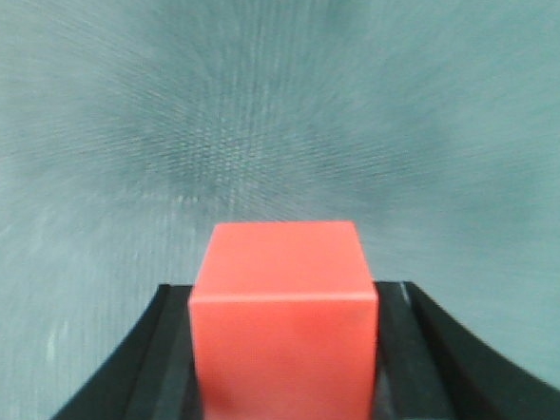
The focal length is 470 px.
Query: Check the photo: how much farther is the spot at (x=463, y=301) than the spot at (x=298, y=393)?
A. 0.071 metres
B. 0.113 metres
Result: A. 0.071 metres
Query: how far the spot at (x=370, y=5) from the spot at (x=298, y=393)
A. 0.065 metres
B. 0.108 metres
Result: B. 0.108 metres
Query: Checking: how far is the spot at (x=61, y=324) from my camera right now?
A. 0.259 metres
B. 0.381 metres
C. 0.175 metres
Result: C. 0.175 metres
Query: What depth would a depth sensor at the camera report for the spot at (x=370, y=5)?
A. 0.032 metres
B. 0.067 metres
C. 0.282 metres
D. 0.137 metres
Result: D. 0.137 metres
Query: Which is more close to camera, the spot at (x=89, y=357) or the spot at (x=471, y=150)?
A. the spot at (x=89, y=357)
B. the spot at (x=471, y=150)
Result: B. the spot at (x=471, y=150)
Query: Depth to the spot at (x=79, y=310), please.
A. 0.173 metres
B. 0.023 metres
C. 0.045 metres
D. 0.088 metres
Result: A. 0.173 metres
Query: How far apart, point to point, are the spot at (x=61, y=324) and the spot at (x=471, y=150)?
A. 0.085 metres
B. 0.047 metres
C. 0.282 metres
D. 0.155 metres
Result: D. 0.155 metres
